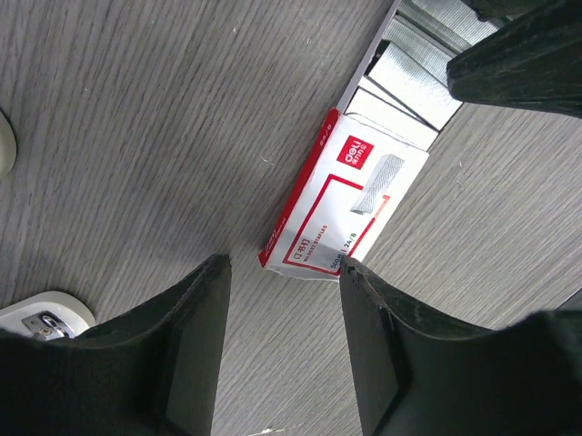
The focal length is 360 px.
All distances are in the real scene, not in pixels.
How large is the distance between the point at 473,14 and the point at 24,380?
0.474 ft

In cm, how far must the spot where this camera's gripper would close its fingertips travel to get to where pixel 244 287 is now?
2.7

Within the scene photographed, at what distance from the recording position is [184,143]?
0.13 meters

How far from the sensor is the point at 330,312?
0.18 metres

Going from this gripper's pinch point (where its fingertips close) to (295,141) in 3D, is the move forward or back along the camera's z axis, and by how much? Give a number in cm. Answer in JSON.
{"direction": "back", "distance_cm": 1.8}

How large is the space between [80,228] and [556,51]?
0.15m

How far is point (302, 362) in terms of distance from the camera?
198 millimetres

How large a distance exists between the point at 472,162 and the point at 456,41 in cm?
5.0

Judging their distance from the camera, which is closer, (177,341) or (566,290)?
(177,341)

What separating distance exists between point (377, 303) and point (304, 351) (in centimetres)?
11.4

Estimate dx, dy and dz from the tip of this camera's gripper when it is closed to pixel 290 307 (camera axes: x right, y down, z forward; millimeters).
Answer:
(3, 24, 25)

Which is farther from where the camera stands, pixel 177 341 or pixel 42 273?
pixel 42 273

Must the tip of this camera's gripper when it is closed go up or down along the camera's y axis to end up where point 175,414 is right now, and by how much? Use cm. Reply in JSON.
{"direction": "down", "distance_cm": 2.5}

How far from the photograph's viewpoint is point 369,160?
0.422ft

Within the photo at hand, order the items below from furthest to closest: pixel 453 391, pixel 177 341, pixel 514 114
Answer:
pixel 514 114 > pixel 177 341 > pixel 453 391

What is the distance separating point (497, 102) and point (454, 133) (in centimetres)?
4.9

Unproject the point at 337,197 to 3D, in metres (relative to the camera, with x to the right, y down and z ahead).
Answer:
(0.017, -0.008, 0.134)

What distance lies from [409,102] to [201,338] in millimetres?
100

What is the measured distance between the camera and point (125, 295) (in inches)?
6.16

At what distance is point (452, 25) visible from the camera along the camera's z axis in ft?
0.38

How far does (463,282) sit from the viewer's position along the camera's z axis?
7.24 inches

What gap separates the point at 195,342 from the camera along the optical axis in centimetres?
9.4

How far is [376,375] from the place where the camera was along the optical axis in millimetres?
90

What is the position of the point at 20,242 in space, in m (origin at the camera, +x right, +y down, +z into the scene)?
(-0.105, 0.008, 0.136)

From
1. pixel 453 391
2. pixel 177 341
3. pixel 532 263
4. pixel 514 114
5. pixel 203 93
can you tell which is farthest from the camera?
pixel 532 263

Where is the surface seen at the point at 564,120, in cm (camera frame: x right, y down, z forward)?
(11.0, -4.0, 14.3)

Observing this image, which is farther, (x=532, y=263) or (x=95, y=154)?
(x=532, y=263)
